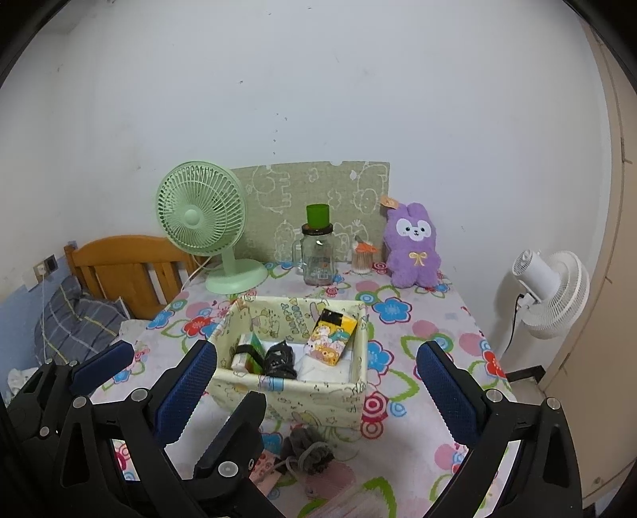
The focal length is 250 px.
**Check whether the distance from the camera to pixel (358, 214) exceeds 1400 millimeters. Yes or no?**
No

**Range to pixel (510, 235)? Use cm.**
60.6 centimeters

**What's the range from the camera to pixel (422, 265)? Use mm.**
532 millimeters

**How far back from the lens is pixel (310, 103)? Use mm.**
517 millimeters

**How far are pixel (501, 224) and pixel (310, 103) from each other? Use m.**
0.662 meters

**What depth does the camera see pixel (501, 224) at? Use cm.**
59.6 centimeters

